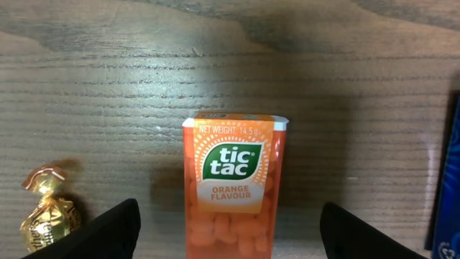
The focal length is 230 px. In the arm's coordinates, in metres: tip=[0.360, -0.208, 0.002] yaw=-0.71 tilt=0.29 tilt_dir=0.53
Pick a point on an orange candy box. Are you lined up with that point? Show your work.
Orange candy box: at (231, 194)
Where the gripper would land: (225, 216)
Gap right in the image ≈ 0.002 m
Gap up in the image ≈ 0.013 m
Image right, in the arm's axes = (cos(yaw), sin(yaw)) = (cos(-0.71), sin(-0.71)) = (0.758, -0.652)
Image up, in the arm's axes = (-sin(yaw), cos(yaw)) = (0.652, 0.758)
Move = gap right × image right + gap up × image up = 0.002 × (0.758, -0.652) + 0.013 × (0.652, 0.758) = (0.010, 0.009) m
Target = tip + move = (0.360, -0.208) + (0.010, 0.009) = (0.370, -0.199) m
Length of the move = √(0.010² + 0.009²) = 0.013 m
Lined up (within 0.02 m)? 0.013 < 0.02, so yes
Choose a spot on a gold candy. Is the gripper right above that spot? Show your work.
Gold candy: at (44, 208)
Where the gripper would land: (225, 216)
Gap right in the image ≈ -0.078 m
Gap up in the image ≈ 0.002 m
Image right, in the arm's axes = (cos(yaw), sin(yaw)) = (cos(-0.71), sin(-0.71)) = (0.758, -0.652)
Image up, in the arm's axes = (-sin(yaw), cos(yaw)) = (0.652, 0.758)
Move = gap right × image right + gap up × image up = -0.078 × (0.758, -0.652) + 0.002 × (0.652, 0.758) = (-0.058, 0.052) m
Target = tip + move = (0.360, -0.208) + (-0.058, 0.052) = (0.302, -0.156) m
Length of the move = √((-0.058)² + 0.052²) = 0.078 m
Lined up (within 0.02 m)? 0.078 ≥ 0.02, so no
